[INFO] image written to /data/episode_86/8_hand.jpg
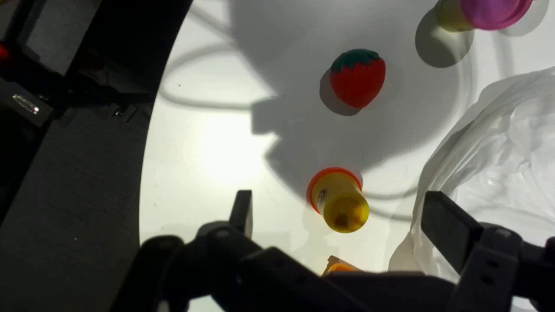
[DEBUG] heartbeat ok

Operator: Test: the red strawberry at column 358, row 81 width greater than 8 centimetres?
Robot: No
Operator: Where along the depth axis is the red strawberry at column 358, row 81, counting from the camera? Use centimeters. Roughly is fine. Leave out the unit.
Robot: 25
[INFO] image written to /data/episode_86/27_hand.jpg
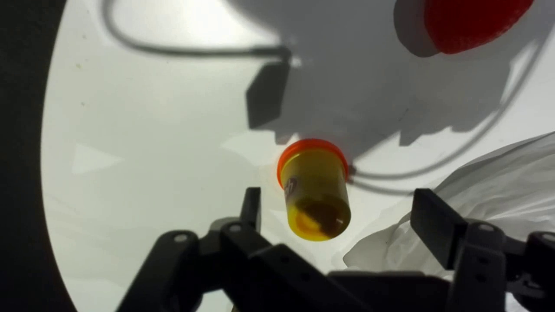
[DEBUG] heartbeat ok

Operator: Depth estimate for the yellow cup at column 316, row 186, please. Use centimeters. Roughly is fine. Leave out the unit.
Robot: 18
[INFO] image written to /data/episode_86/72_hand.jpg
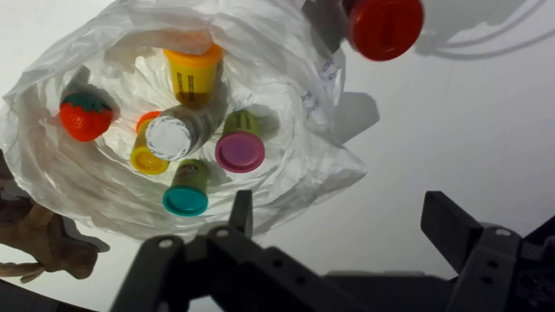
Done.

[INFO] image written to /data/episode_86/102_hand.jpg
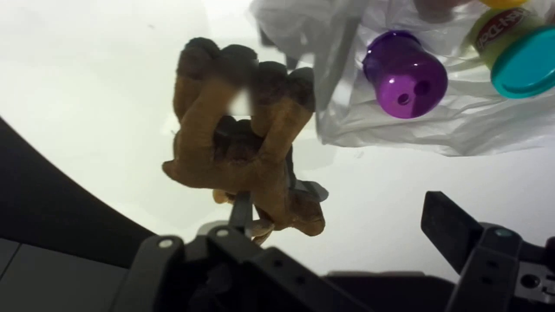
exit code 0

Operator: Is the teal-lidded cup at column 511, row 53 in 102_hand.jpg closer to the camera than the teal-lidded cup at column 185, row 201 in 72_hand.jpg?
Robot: Yes
